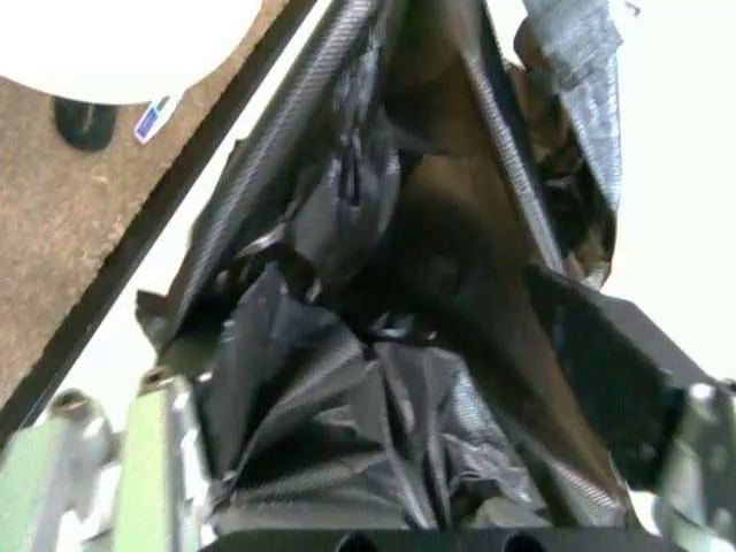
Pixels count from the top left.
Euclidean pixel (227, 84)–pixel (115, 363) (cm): 33.2
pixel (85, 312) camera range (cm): 46.8
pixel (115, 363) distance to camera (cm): 43.0
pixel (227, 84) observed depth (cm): 55.8
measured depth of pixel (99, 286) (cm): 47.9
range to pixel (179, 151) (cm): 53.0
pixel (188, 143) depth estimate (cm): 53.5
